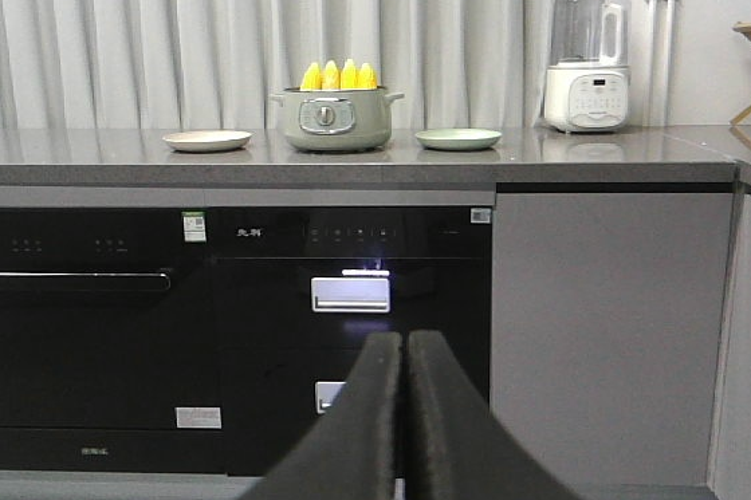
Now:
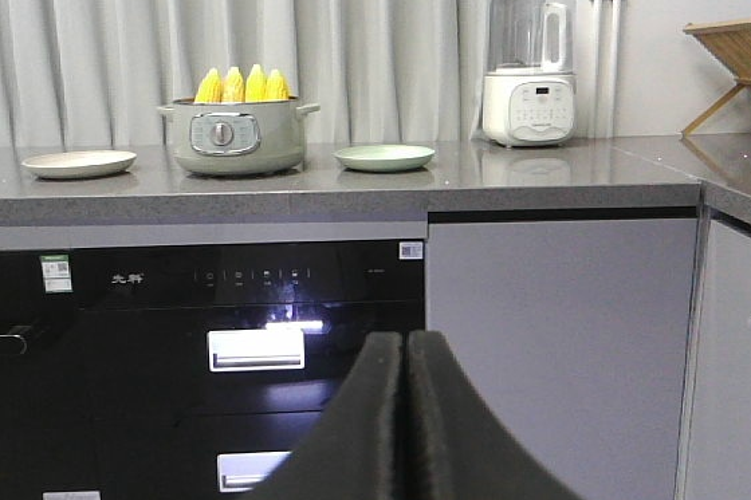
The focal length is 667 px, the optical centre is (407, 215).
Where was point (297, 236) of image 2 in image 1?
[386, 201]
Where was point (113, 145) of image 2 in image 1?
[222, 127]
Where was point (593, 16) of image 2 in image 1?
[648, 15]
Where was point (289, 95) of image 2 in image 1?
[377, 85]
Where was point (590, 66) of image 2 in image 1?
[645, 60]
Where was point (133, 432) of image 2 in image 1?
[248, 360]
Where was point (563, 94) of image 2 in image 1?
[619, 85]
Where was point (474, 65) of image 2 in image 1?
[537, 59]
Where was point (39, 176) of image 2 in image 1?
[176, 149]
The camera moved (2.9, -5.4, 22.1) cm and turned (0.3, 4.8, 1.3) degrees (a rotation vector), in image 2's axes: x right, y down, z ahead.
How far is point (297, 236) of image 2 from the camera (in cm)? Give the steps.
Same point in image 1: (386, 201)
Lens distortion: small
Without the rotation = (386, 201) rotated by (-0.3, -4.8, -1.3) degrees = (330, 206)
Disparity in x = 330 - 297 = 33 px
Pixels from centre = 330 - 407 = -77 px
Depth = (focal length * move right - pixels from centre * move ahead) / disparity = (667 * 2.9 - (-77) * 22.1) / 33 = (1934.3 - (-1701.7)) / 33 = 3636 / 33 = 110.2 cm
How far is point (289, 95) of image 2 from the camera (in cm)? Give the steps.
Same point in image 1: (377, 85)
Lens distortion: small
Without the rotation = (377, 85) rotated by (-0.3, -4.8, -1.3) degrees = (318, 89)
Disparity in x = 318 - 289 = 29 px
Pixels from centre = 318 - 407 = -89 px
Depth = (focal length * move right - pixels from centre * move ahead) / disparity = (667 * 2.9 - (-89) * 22.1) / 29 = (1934.3 - (-1966.9)) / 29 = 3901.2 / 29 = 134.5 cm
